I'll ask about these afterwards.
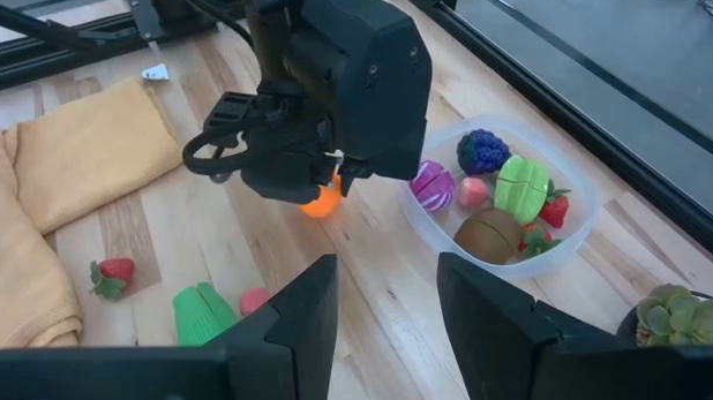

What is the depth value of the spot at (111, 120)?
Around 46.7 cm.
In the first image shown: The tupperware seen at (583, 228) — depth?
Around 34.0 cm.
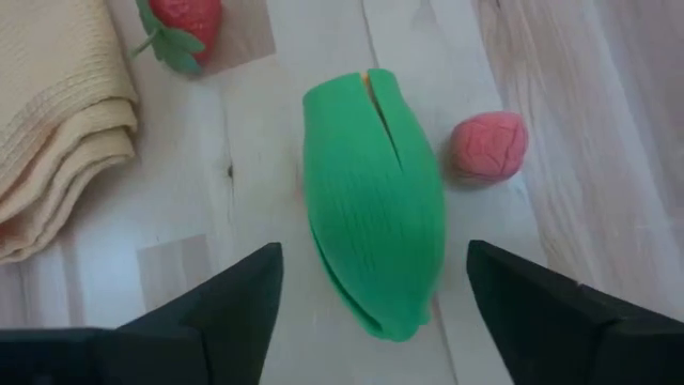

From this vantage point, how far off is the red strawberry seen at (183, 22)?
Around 14.4 cm.
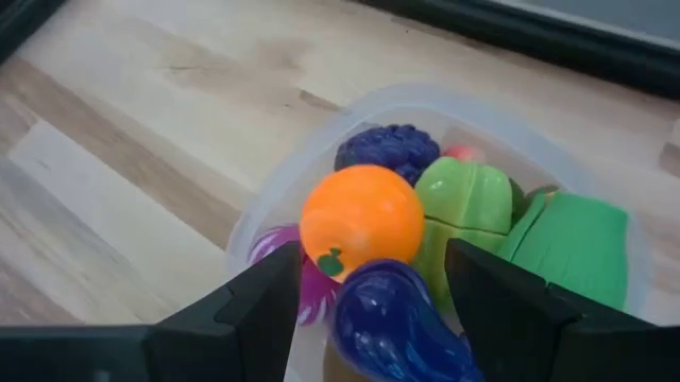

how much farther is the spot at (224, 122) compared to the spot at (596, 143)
Around 6.1 cm.
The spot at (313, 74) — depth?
Around 27.4 cm.
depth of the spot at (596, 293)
Around 12.8 cm.
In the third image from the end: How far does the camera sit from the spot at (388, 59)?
Around 17.5 cm.
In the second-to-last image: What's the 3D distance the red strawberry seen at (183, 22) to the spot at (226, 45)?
Around 2.5 cm.
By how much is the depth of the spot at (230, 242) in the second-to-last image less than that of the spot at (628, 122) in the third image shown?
5.5 cm.
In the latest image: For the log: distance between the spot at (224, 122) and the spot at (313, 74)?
Around 8.0 cm.
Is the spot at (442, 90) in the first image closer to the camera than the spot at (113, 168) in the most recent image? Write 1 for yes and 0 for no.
0
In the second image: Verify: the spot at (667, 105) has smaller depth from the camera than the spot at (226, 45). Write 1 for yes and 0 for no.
1
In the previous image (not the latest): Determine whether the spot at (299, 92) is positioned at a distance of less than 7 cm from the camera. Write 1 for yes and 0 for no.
0
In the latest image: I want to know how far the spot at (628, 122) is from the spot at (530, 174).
Around 7.0 cm.
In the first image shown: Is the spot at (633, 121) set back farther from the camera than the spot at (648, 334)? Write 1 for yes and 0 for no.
1
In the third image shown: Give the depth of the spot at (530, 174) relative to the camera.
Around 21.2 cm.
